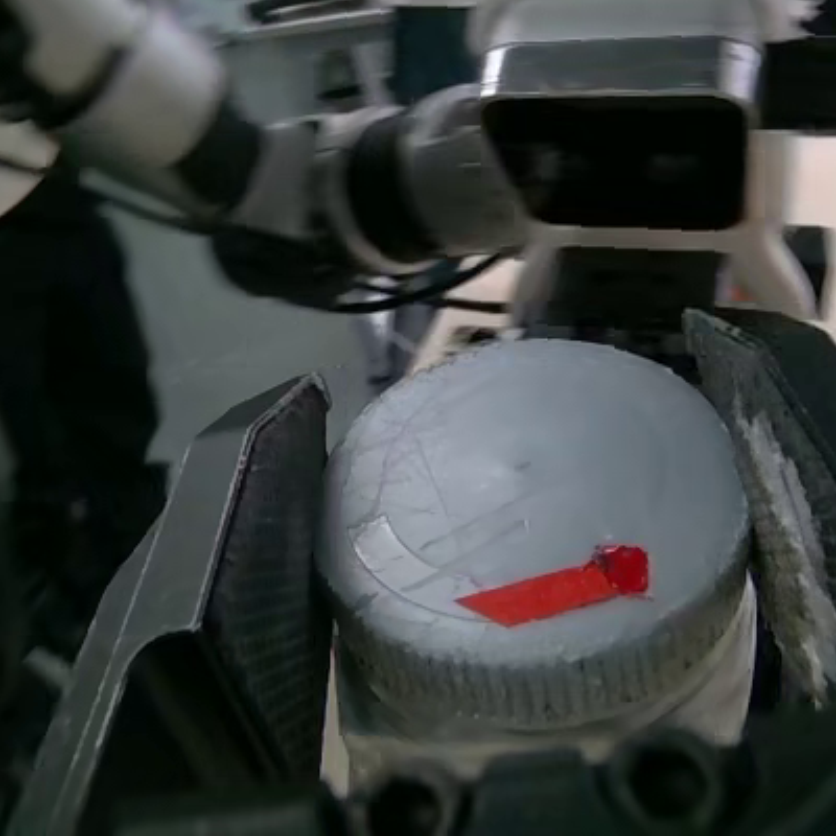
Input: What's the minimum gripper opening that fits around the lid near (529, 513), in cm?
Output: Roughly 4.2 cm.
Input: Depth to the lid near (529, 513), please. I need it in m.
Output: 0.082 m, roughly.
